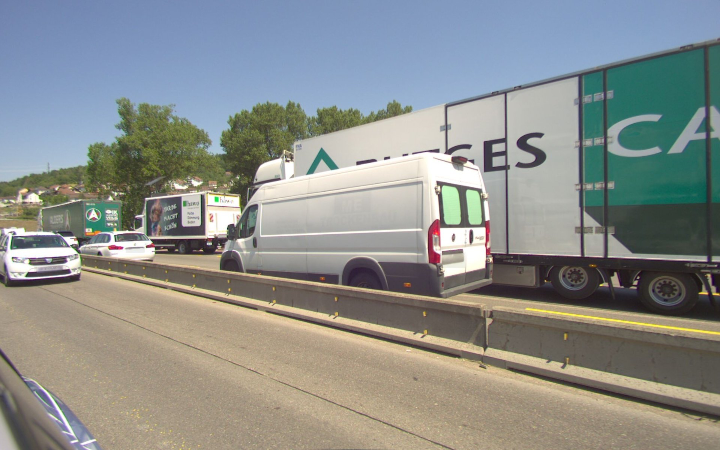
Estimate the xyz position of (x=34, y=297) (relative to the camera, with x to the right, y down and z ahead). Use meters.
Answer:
(-7.42, 1.66, 8.67)

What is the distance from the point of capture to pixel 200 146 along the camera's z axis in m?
73.7

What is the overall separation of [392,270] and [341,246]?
1125 millimetres

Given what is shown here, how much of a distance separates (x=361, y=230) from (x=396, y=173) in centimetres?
105

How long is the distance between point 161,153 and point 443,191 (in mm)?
64332

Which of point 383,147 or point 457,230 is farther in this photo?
point 383,147

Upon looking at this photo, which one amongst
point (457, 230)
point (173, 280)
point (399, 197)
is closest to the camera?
point (457, 230)

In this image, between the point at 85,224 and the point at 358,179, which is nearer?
the point at 358,179

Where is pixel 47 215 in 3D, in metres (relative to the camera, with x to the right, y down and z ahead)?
(-28.67, -0.79, 34.90)

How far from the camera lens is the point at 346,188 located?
20.7 ft

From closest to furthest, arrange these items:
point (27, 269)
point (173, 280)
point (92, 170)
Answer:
point (173, 280) < point (27, 269) < point (92, 170)

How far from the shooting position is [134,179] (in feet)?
228

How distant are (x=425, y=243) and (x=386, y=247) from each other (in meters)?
0.69

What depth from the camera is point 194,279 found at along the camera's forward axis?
27.5 ft

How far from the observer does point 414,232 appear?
5.38 m

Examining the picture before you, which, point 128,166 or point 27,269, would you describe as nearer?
point 27,269

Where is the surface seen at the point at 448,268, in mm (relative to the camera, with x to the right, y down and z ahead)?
(1260, 586, 5007)

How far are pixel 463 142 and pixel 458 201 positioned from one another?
342 cm

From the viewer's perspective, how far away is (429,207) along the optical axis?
5.27 m

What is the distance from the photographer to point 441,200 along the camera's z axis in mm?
5158

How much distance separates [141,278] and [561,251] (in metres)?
10.3

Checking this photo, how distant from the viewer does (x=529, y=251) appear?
7189mm

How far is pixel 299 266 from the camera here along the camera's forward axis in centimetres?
701
